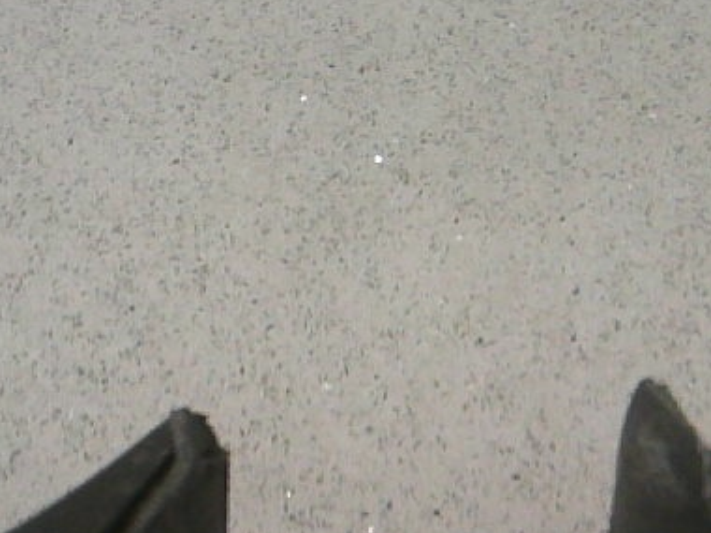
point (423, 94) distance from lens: 39 cm
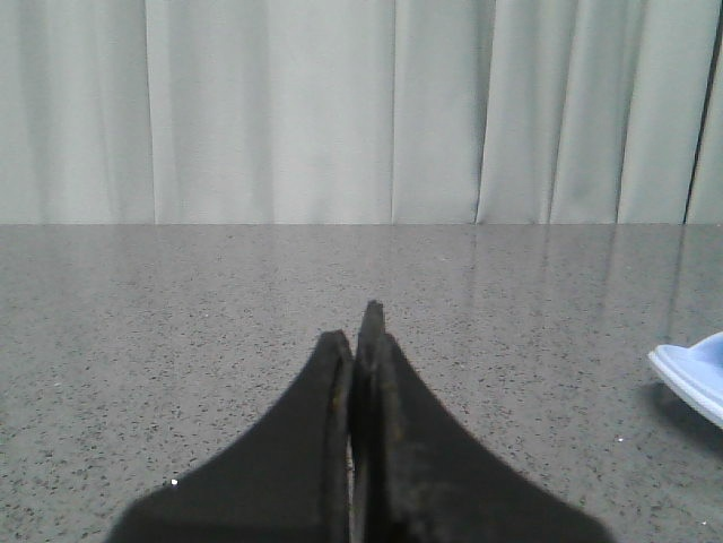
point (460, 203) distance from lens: 75 cm
